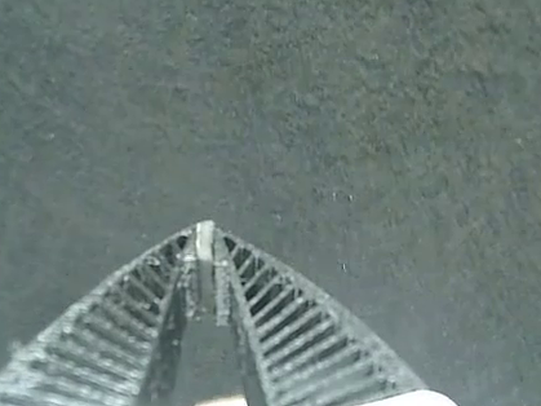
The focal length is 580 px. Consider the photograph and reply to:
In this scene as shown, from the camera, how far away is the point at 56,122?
0.696 ft

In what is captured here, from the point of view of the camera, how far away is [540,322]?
216mm

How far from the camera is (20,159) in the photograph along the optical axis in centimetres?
21.5

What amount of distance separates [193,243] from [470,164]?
126 mm

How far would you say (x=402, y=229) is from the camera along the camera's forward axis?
214 mm

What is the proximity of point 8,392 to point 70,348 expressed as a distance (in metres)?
0.01

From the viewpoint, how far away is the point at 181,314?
0.11 metres

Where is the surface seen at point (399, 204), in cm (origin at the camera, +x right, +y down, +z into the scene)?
(4.7, 0.1, 21.2)

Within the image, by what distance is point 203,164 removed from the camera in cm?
21.3

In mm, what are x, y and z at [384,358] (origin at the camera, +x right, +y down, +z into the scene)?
(18, 24, 91)

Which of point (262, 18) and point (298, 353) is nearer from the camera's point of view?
point (298, 353)

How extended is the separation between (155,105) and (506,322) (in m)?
0.15

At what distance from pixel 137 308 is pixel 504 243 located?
15.4cm

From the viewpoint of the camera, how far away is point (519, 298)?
215mm

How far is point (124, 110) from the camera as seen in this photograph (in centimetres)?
21.1

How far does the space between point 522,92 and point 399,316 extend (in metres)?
0.09

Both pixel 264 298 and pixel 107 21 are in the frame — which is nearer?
pixel 264 298

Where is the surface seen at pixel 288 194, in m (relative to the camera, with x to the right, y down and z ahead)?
(0.007, -0.003, 0.213)

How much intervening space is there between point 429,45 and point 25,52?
14.5 centimetres

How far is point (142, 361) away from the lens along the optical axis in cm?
9.2

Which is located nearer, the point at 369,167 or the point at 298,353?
the point at 298,353
